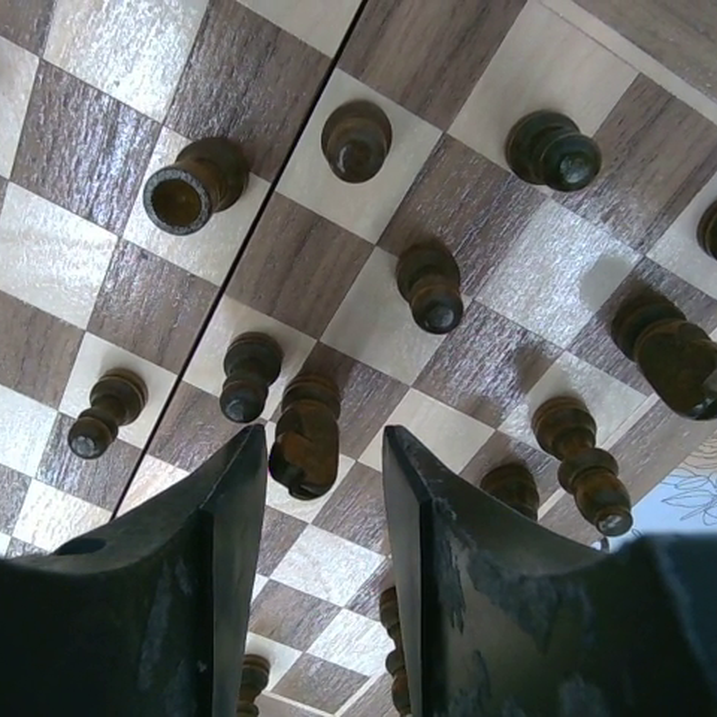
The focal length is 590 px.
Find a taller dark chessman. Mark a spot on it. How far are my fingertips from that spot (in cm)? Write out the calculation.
Where the fingertips would meet: at (320, 441), depth ~ 14.9 cm
Taller dark chessman: at (690, 372), depth ~ 12.4 cm
Ahead = object depth - fingertip depth = 12.4 - 14.9 = -2.5 cm
Right of the fingertips ~ 7.9 cm
Down from the fingertips ~ -1.8 cm
Total distance = sqrt(ahead**2 + right**2 + down**2) = sqrt((-2.5)**2 + 7.9**2 + (-1.8)**2) = 8.5 cm
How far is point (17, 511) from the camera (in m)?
0.20
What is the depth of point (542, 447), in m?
0.17
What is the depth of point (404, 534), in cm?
10.9
